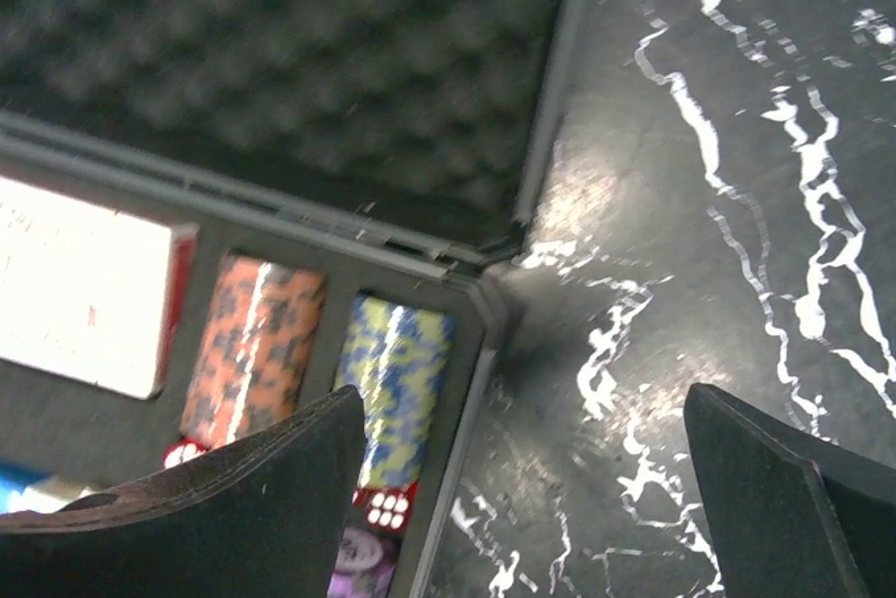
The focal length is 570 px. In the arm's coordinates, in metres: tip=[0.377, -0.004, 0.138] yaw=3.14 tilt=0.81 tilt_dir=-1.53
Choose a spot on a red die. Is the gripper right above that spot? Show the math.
Red die: pixel (387, 502)
Going straight down, the gripper lands at: (537, 345)
Gap right in the picture ≈ -0.060 m
Gap up in the picture ≈ -0.059 m
Picture right, in the arm's axes = (cos(yaw), sin(yaw)) = (cos(3.14), sin(3.14)) = (-1.000, 0.002)
Picture up, in the arm's axes = (-sin(yaw), cos(yaw)) = (-0.002, -1.000)
Move = gap right × picture right + gap up × picture up = -0.060 × (-1.000, 0.002) + (-0.059) × (-0.002, -1.000) = (0.060, 0.059) m
Goal = tip + move = (0.377, -0.004) + (0.060, 0.059) = (0.437, 0.055) m
Length of the move = √(0.060² + 0.059²) = 0.084 m
Lined up (within 0.02 m)? 0.084 ≥ 0.02, so no
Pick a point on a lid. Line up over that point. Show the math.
Lid: pixel (371, 106)
Going straight down, the gripper lands at: (537, 345)
Gap right in the picture ≈ -0.056 m
Gap up in the picture ≈ 0.090 m
Picture right, in the arm's axes = (cos(yaw), sin(yaw)) = (cos(3.14), sin(3.14)) = (-1.000, 0.002)
Picture up, in the arm's axes = (-sin(yaw), cos(yaw)) = (-0.002, -1.000)
Move = gap right × picture right + gap up × picture up = -0.056 × (-1.000, 0.002) + 0.090 × (-0.002, -1.000) = (0.056, -0.090) m
Goal = tip + move = (0.377, -0.004) + (0.056, -0.090) = (0.433, -0.094) m
Length of the move = √(0.056² + (-0.090)²) = 0.106 m
Already lined up (within 0.02 m)? 0.106 ≥ 0.02, so no
